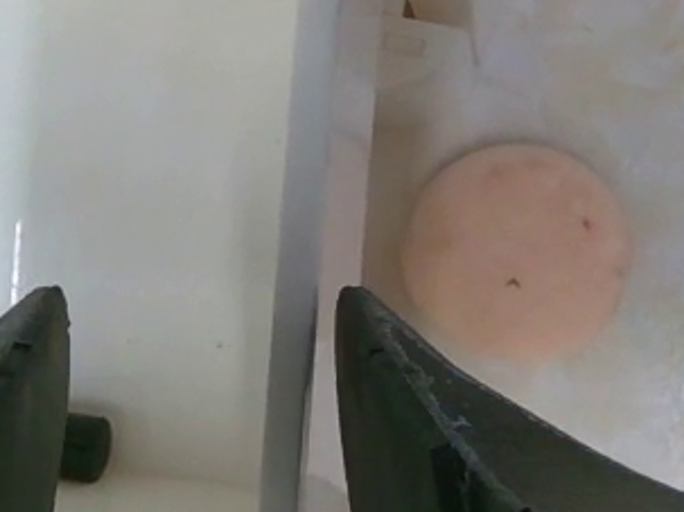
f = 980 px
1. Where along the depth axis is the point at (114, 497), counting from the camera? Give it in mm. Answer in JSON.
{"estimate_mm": 205}
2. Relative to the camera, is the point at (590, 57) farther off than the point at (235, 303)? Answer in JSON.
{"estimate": true}
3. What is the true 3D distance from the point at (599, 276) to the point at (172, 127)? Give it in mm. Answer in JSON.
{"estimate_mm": 124}
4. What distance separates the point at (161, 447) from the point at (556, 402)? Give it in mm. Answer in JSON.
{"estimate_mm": 116}
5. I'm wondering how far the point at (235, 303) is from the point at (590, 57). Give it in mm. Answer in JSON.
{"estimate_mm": 129}
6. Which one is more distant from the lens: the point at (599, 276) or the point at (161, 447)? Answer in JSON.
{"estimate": "point at (599, 276)"}
